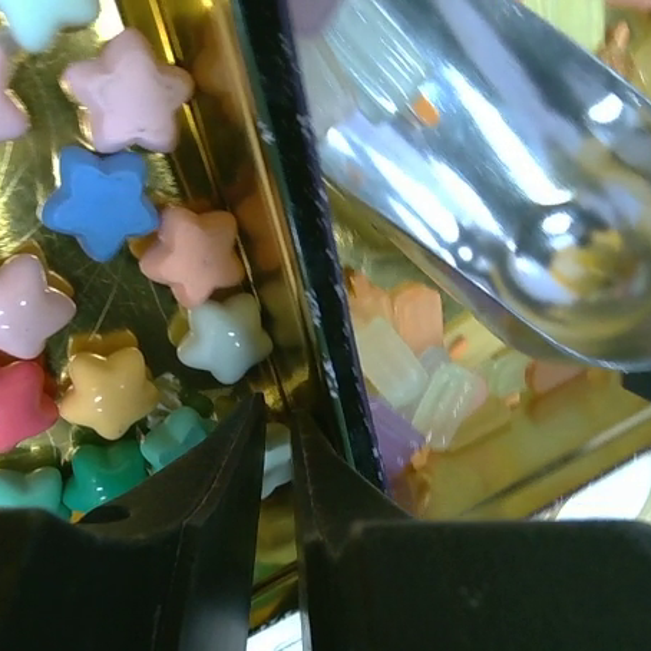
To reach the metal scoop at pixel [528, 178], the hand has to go right.
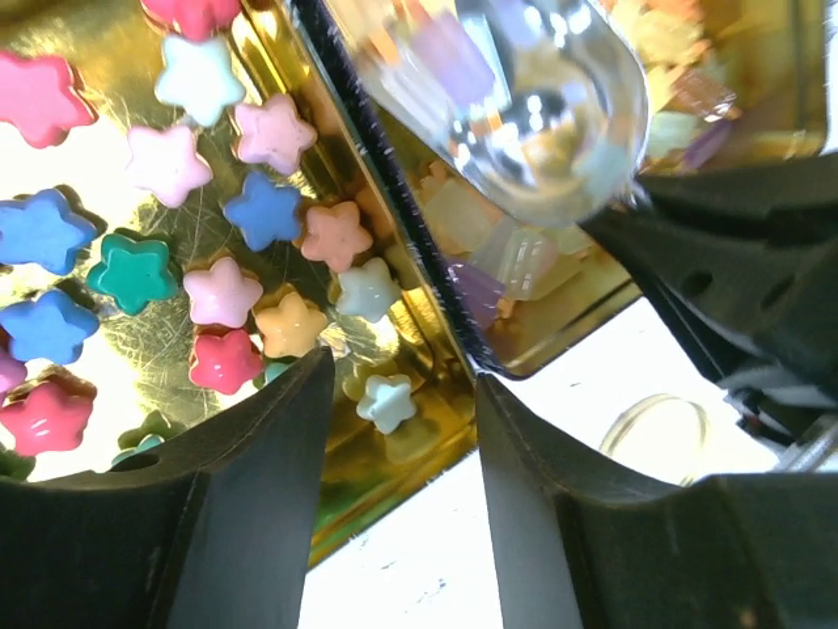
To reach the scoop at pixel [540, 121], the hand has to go right.
